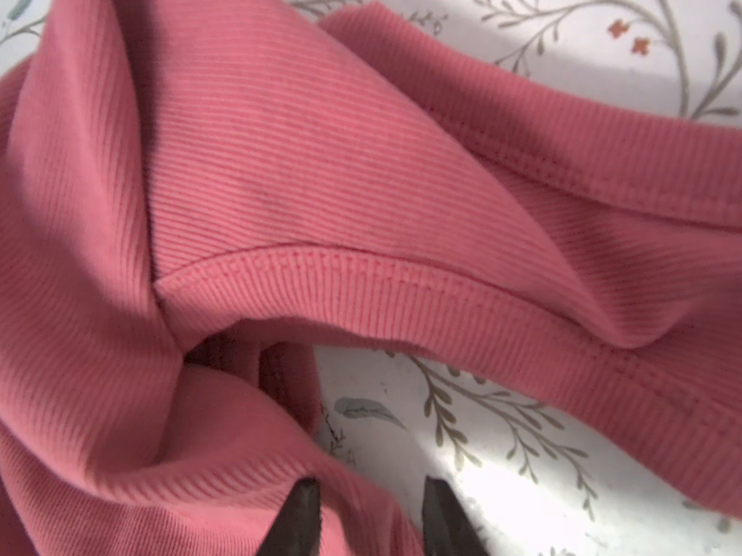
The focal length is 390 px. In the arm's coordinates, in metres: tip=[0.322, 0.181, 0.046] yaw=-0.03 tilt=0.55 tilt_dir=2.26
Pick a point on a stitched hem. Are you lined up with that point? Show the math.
Stitched hem: pixel (389, 299)
Where the gripper would land: (406, 441)
Gap right in the image ≈ 0.007 m, after correcting for the viewing angle (in raw pixels, the point is left of the landing spot)
Gap up in the image ≈ 0.046 m
Image right, in the arm's axes = (cos(yaw), sin(yaw)) = (cos(-0.03), sin(-0.03)) = (1.000, -0.030)
Image up, in the arm's axes = (-sin(yaw), cos(yaw)) = (0.030, 1.000)
Move = gap right × image right + gap up × image up = 0.007 × (1.000, -0.030) + 0.046 × (0.030, 1.000) = (0.008, 0.046) m
Goal = tip + move = (0.322, 0.181) + (0.008, 0.046) = (0.330, 0.227) m
Length of the move = √(0.008² + 0.046²) = 0.047 m
Lined up (within 0.02 m)? 0.047 ≥ 0.02, so no
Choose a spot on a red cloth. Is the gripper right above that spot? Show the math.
Red cloth: pixel (226, 168)
Where the gripper would land: (406, 441)
Gap right in the image ≈ -0.027 m
Gap up in the image ≈ 0.073 m
Image right, in the arm's axes = (cos(yaw), sin(yaw)) = (cos(-0.03), sin(-0.03)) = (1.000, -0.030)
Image up, in the arm's axes = (-sin(yaw), cos(yaw)) = (0.030, 1.000)
Move = gap right × image right + gap up × image up = -0.027 × (1.000, -0.030) + 0.073 × (0.030, 1.000) = (-0.025, 0.074) m
Goal = tip + move = (0.322, 0.181) + (-0.025, 0.074) = (0.297, 0.255) m
Length of the move = √((-0.025)² + 0.074²) = 0.078 m
Lined up (within 0.02 m)? 0.078 ≥ 0.02, so no
